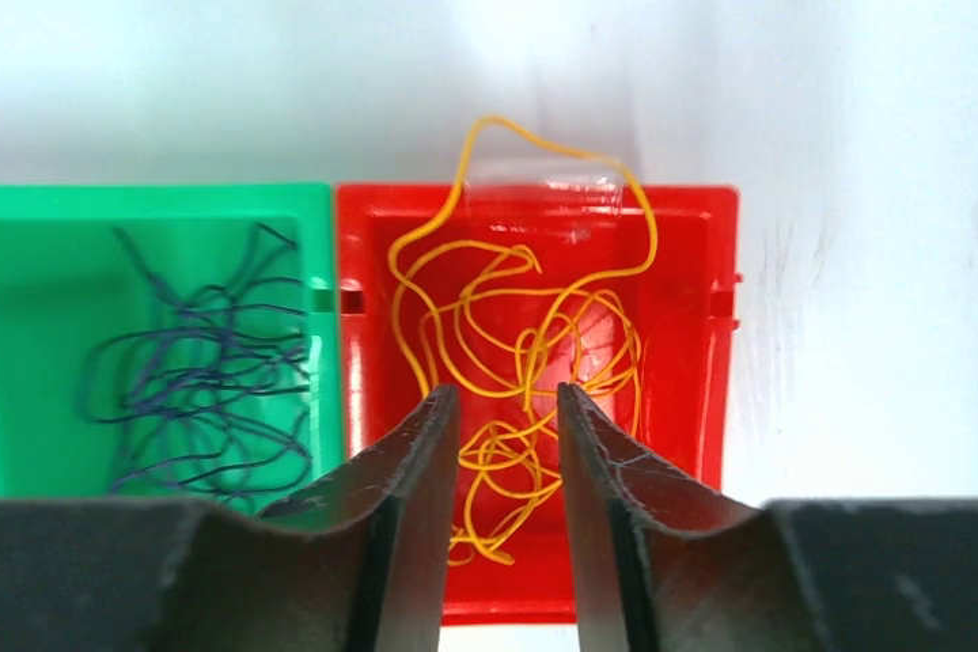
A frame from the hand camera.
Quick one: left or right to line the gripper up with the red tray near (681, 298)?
Right.
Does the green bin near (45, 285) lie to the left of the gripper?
Yes.
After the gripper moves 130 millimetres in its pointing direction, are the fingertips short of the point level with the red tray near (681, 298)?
No.
